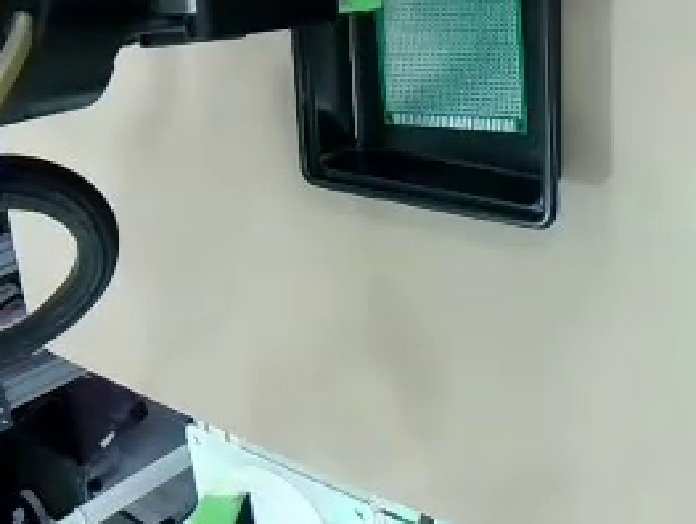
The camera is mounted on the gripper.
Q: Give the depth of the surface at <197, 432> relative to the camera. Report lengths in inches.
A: 35.6
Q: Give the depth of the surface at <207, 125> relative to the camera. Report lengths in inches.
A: 21.4
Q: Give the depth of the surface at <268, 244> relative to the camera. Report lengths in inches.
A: 21.2
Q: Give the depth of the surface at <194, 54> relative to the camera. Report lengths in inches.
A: 20.9
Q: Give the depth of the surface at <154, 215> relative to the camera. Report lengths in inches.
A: 23.9
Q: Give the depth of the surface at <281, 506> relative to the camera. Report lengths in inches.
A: 32.2
